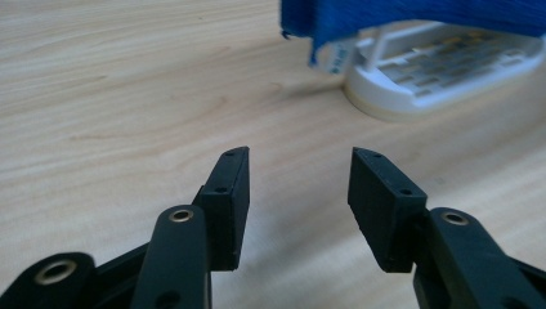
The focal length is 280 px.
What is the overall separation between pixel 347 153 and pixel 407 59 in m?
0.103

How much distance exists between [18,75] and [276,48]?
0.197 meters

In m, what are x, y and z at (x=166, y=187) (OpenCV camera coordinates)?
(-0.058, 0.018, 0.151)

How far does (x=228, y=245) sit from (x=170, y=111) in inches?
5.35

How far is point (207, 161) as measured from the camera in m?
0.163

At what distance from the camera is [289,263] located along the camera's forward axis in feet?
0.421

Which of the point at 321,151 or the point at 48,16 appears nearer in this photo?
the point at 321,151

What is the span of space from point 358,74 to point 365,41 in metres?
0.038

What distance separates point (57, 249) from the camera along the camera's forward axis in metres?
0.128

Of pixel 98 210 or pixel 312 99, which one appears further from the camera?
pixel 312 99

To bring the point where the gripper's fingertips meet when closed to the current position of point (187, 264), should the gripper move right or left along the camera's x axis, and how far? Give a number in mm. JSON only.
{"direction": "left", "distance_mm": 26}

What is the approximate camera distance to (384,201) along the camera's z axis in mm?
77

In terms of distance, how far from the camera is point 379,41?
0.539ft

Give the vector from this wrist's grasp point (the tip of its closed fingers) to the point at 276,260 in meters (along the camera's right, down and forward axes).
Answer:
(-0.008, 0.041, 0.015)

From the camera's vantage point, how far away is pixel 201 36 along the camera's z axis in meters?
0.249

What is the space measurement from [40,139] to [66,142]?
1.6 cm

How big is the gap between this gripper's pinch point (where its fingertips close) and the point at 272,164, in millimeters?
51

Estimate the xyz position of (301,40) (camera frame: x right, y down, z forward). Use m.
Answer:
(0.026, -0.103, 0.250)

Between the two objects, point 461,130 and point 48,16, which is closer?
point 461,130

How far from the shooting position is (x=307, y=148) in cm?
17.1

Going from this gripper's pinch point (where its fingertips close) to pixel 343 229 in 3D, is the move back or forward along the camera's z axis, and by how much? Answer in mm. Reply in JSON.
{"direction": "forward", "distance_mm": 26}

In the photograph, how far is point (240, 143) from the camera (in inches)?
6.78

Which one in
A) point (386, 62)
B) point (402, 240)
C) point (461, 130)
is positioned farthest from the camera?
point (386, 62)

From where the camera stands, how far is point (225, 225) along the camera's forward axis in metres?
0.075

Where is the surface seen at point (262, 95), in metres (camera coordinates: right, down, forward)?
(-0.008, -0.042, 0.201)

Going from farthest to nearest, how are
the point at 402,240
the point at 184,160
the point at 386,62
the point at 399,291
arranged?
the point at 386,62
the point at 184,160
the point at 399,291
the point at 402,240

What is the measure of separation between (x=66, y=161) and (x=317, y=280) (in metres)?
0.152
